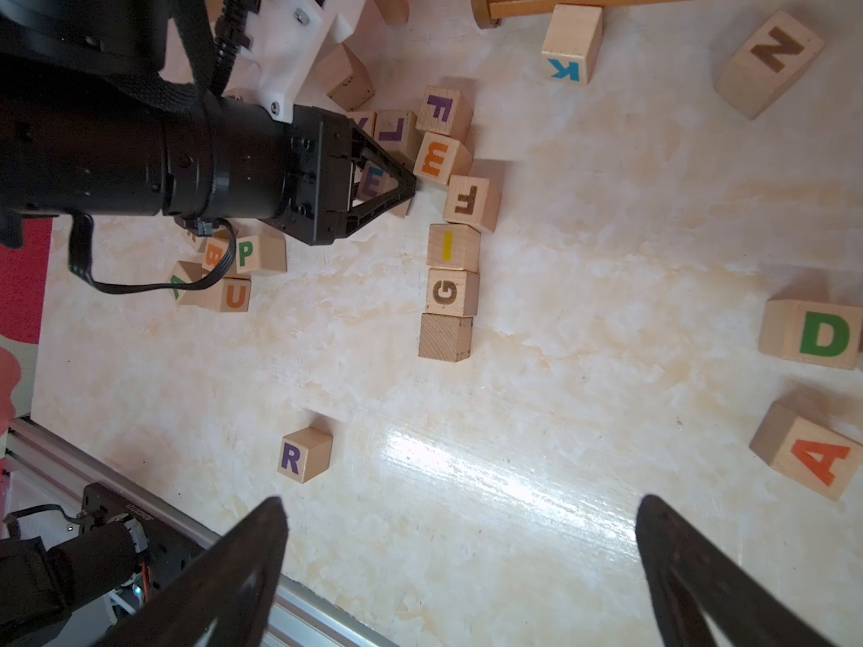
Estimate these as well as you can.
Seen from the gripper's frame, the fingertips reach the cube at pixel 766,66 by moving 159 mm to the right, 112 mm up and 160 mm forward.
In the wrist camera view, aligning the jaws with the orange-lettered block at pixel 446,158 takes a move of 9 mm to the left and 66 mm up.
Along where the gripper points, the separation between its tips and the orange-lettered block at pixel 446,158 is 209 mm.
